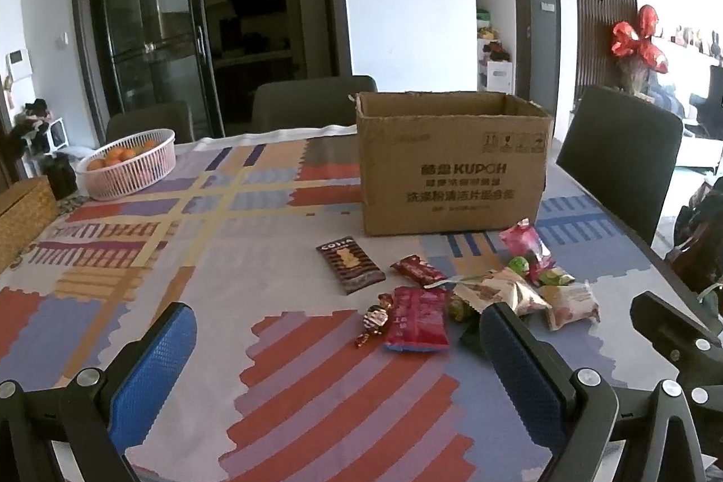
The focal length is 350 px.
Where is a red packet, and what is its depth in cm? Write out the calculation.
Position in the image: (418, 312)
Opposite edges: (390, 318), (444, 320)
Apparent span = sqrt((444 - 390)**2 + (320 - 318)**2) = 54 px
Actual span ~ 4.8 cm
Depth = focal length * actual span / apparent span = 350 * 4.8 / 54 = 31.1 cm
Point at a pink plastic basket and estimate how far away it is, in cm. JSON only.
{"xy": [106, 183], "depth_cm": 59.9}
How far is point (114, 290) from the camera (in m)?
0.37
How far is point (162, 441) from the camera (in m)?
0.20
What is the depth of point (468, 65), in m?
1.47
